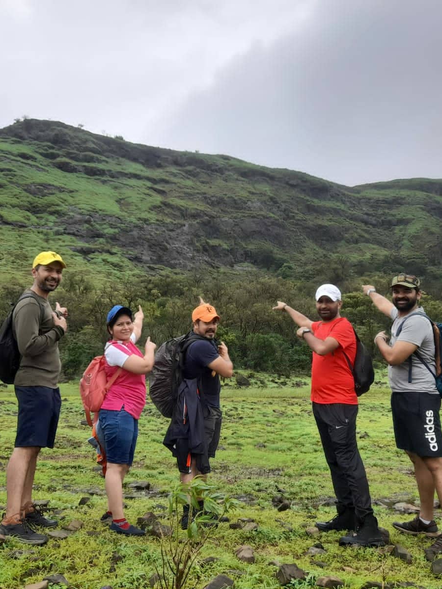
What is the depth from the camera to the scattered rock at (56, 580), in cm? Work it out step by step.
Edge pixels: (43, 578), (68, 582)
Actual span parallel to the image plane ≈ 19.7 cm
Span in the image = √((68 − 43)² + (582 − 578)²) = 25 px
Focal length ≈ 500 px
Depth = focal length × actual span / span in the image = 500 × 19.7 / 25 = 394.0 cm
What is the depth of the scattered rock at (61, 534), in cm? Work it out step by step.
Edge pixels: (47, 532), (72, 532)
Actual span parallel to the image plane ≈ 24.7 cm
Span in the image = 72 − 47 = 25 px
Depth = focal length × actual span / span in the image = 500 × 24.7 / 25 = 494.0 cm
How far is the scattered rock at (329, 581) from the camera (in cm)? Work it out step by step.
Edge pixels: (315, 583), (343, 582)
Actual span parallel to the image plane ≈ 23.0 cm
Span in the image = √((343 − 315)² + (583 − 582)²) = 28 px
Depth = focal length × actual span / span in the image = 500 × 23.0 / 28 = 410.7 cm
